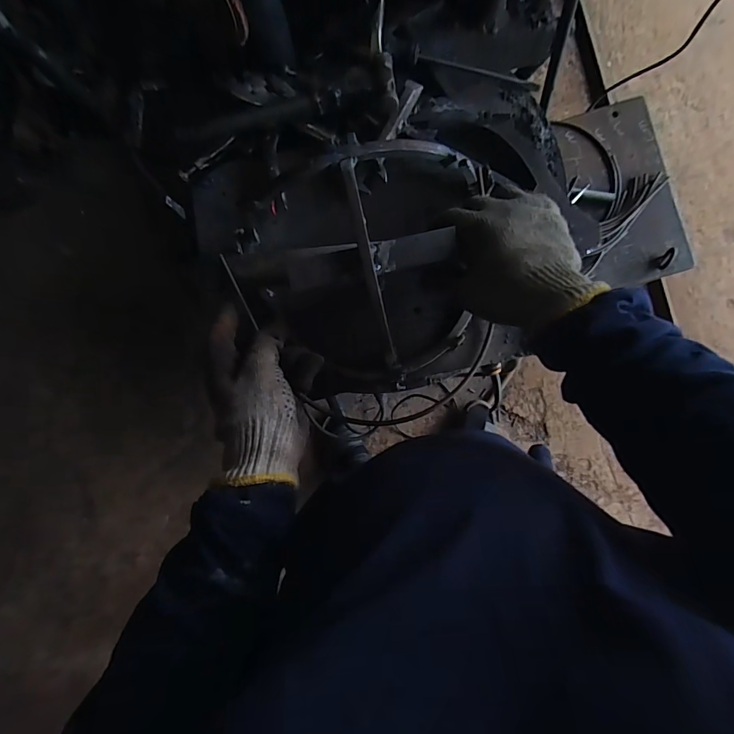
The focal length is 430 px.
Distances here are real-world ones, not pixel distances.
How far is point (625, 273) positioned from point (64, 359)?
60.75 inches

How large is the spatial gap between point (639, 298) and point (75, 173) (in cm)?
163.9

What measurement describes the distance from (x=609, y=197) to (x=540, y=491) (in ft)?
2.251

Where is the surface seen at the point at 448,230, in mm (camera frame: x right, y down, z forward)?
(68, -114, 354)

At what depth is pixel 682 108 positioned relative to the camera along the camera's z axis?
1339mm

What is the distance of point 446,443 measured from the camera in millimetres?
366

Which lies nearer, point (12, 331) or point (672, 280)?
point (672, 280)

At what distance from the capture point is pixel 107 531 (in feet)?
4.514

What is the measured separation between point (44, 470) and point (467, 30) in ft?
5.210

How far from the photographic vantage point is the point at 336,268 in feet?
1.176

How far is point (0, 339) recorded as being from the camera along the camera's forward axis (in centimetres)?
138.6

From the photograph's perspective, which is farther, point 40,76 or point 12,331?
point 12,331

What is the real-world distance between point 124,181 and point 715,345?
1916 millimetres

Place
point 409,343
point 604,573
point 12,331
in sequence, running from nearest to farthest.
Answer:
point 604,573 → point 409,343 → point 12,331

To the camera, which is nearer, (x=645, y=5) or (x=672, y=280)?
(x=672, y=280)

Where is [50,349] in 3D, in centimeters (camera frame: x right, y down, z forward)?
(-100.4, -5.6, 134.9)

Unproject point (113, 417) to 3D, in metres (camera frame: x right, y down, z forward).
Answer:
(-0.828, 0.164, 1.392)

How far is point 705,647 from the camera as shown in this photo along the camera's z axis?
0.156 metres

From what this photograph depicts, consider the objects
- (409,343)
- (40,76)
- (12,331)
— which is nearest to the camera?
(409,343)

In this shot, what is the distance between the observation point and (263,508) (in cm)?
30.9

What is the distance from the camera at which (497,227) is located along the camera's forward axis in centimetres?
34.0

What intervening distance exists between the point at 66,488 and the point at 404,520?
4.836 ft

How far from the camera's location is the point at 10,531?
1.312 metres
